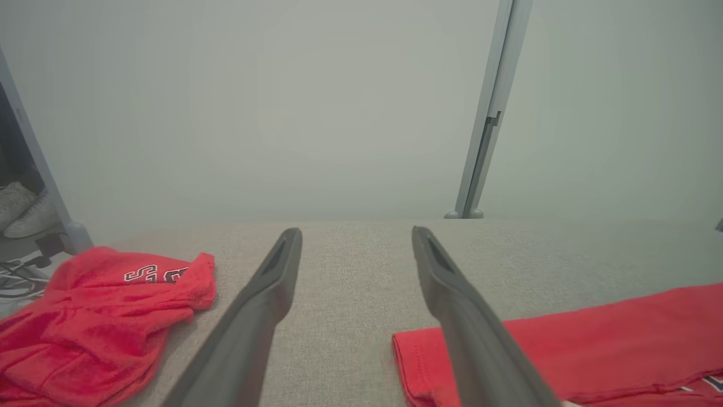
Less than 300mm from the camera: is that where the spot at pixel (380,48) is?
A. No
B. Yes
A. No
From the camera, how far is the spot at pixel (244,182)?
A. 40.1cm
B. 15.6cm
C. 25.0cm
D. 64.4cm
D. 64.4cm
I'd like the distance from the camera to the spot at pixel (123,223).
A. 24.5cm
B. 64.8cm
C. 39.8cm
B. 64.8cm
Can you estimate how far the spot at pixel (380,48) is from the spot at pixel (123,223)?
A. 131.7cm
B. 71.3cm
B. 71.3cm
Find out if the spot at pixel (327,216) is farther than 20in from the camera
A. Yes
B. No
A. Yes
